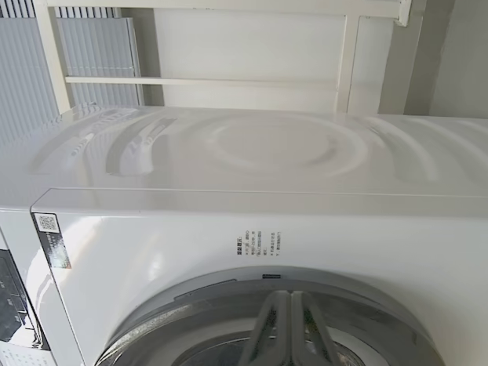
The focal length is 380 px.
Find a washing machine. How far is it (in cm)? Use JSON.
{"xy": [127, 231], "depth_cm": 36.1}
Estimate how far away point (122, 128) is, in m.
0.556
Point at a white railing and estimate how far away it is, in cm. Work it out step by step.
Position in the image: (351, 6)
Opposite edges: (40, 35), (357, 35)
Span in the image = 357 - 40 = 317 px
Physical span: about 73.9 cm
Distance = focal length * physical span / span in the image = 380 * 73.9 / 317 = 88.6 cm
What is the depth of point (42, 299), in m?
0.403
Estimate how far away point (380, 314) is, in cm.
37.3
